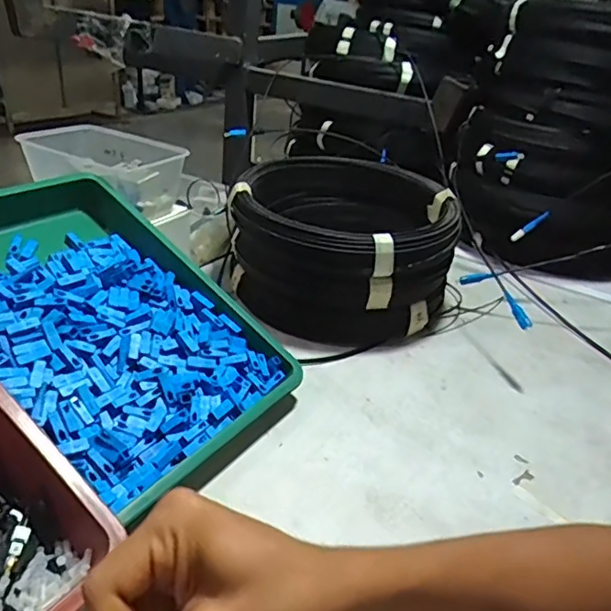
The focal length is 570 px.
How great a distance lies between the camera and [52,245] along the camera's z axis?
0.543m

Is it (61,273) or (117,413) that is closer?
(117,413)

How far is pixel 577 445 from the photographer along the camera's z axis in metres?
0.513

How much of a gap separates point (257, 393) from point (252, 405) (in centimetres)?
1.3

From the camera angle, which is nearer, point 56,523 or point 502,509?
point 56,523

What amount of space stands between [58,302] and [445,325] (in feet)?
1.381

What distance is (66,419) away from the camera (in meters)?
0.417

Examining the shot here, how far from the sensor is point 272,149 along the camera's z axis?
3.594 ft

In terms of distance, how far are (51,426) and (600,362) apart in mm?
560

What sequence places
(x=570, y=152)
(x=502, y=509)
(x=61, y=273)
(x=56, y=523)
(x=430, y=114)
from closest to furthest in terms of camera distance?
1. (x=56, y=523)
2. (x=502, y=509)
3. (x=61, y=273)
4. (x=570, y=152)
5. (x=430, y=114)

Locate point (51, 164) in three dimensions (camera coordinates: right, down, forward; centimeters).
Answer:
(-28.3, -15.7, 63.8)

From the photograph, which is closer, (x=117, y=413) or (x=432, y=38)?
(x=117, y=413)

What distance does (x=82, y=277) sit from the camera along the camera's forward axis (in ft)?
1.708

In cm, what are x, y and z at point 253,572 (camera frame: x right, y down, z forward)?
(-2.1, 11.0, 23.5)

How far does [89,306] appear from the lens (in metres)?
0.500

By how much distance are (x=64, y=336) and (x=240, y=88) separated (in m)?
0.635

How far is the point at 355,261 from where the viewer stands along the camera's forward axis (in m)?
0.576

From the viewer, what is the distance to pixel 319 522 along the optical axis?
41.8 cm

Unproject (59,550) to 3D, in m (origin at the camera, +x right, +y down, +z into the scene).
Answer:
(-0.154, 0.154, 0.357)

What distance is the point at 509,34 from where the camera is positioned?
0.769 m

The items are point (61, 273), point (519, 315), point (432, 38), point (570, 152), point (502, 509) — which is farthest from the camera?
point (432, 38)

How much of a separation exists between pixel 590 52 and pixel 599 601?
2.033 ft

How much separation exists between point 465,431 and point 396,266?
17.6 centimetres
